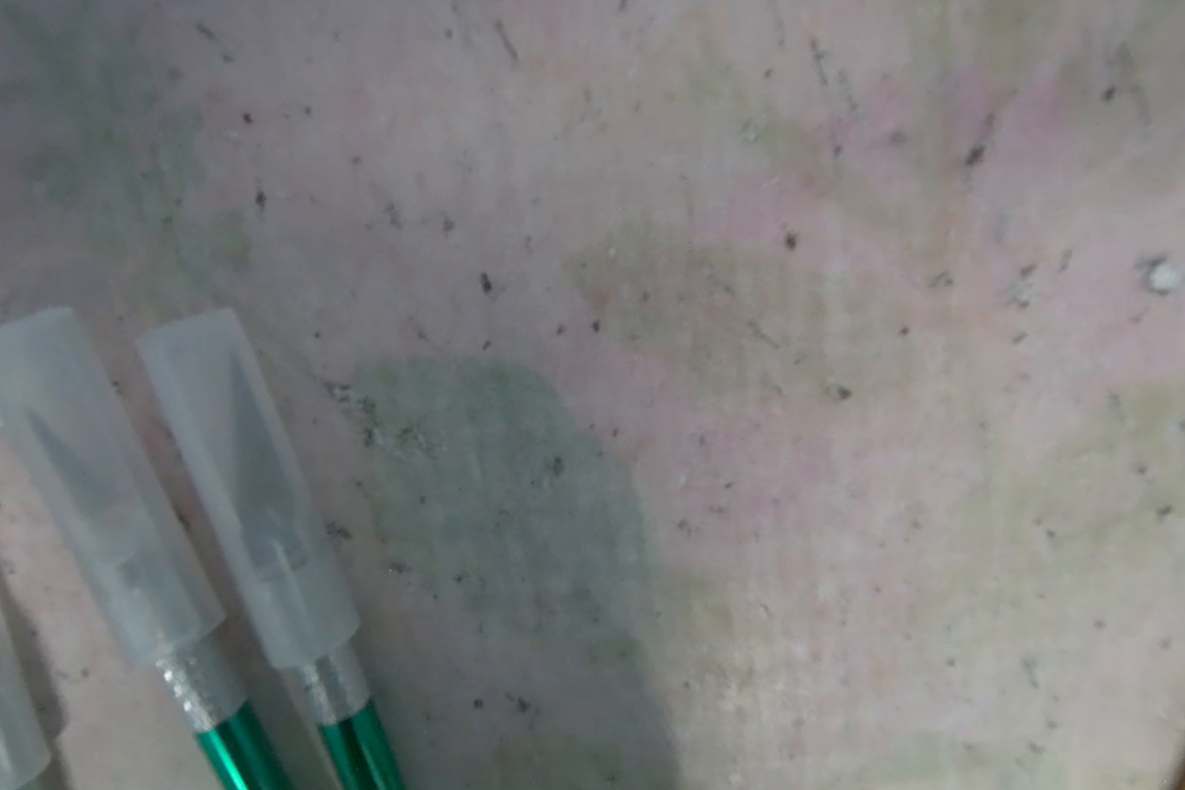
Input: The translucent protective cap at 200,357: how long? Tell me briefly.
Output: close to 4 centimeters
